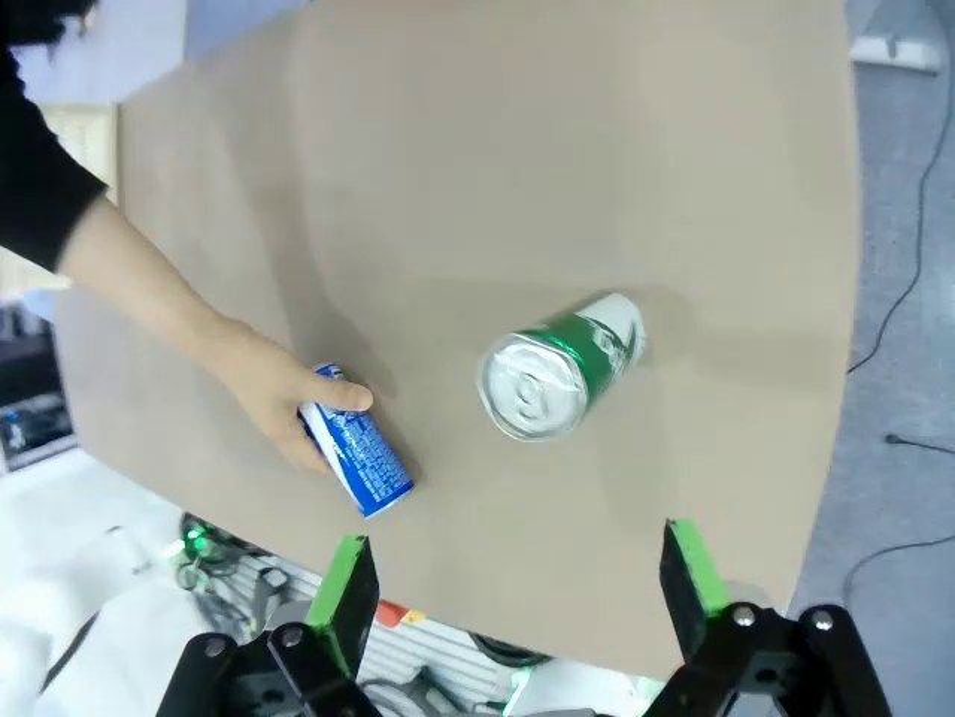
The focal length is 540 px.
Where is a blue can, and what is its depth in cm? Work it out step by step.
Location: (358, 456)
Opposite edges: (328, 408), (392, 504)
Apparent size = sqrt((392 - 328)**2 + (504 - 408)**2) = 115 px
Actual size ~ 9.7 cm
Distance from the camera = focal length * actual size / apparent size = 540 * 9.7 / 115 = 45.5 cm
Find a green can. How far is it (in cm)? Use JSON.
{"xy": [560, 366], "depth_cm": 23.3}
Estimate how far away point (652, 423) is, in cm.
35.0
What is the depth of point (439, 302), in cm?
41.2
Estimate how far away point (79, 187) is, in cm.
32.9
